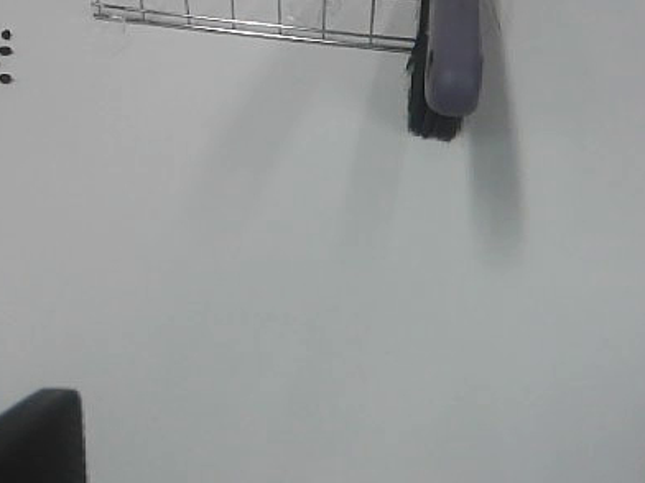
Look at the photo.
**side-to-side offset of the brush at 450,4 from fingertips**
Right by 5.0 centimeters.

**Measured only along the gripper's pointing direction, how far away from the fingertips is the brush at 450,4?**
36.2 centimeters.

